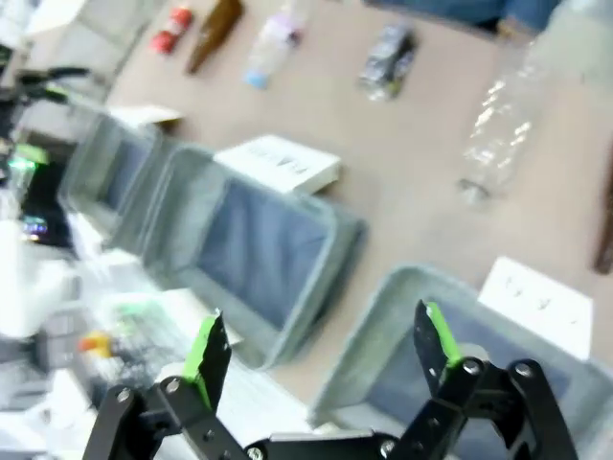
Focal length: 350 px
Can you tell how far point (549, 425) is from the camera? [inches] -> Close to 2.6 in.
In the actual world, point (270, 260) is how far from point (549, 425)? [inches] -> About 17.6 in, straight-line.
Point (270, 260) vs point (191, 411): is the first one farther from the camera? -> Yes.
